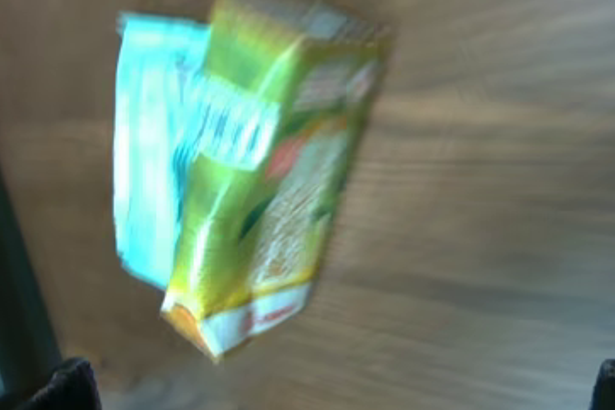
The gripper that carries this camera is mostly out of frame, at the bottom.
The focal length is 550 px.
<question>Move the jaws to point at the packet @ (242, 162): how far each way? In inches, please.</question>
<answer>left by 1.3 / up by 0.2</answer>
<question>Tell me how much farther the gripper must advance to line up with the packet @ (242, 162). In inches, please. Just the number.</question>
<answer>3.8</answer>
